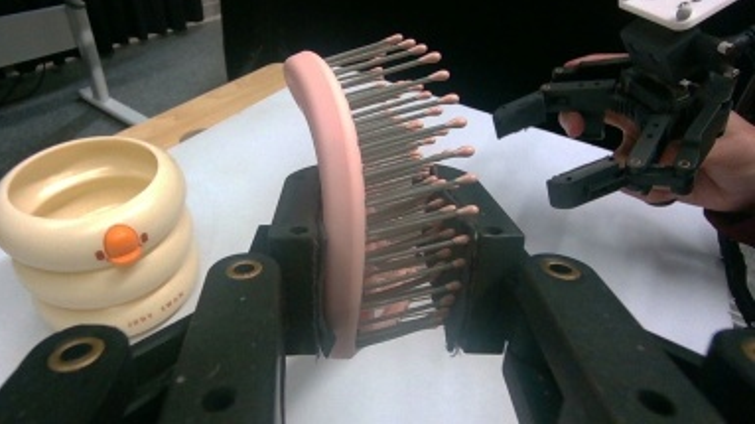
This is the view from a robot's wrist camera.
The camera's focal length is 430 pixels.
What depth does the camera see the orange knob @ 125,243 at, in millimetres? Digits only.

222

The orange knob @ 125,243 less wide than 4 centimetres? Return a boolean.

True

